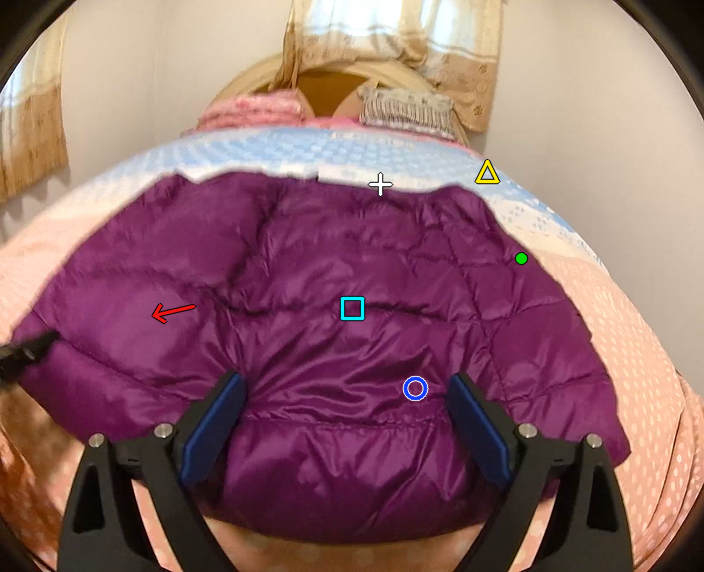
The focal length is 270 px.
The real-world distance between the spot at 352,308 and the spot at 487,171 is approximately 32in.
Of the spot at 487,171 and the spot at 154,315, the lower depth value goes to the spot at 154,315.
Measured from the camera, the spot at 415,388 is 4in away.
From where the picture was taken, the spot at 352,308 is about 5in away.
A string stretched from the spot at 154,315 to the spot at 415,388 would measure 5in.
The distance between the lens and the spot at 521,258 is 7in.
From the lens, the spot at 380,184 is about 17in away.
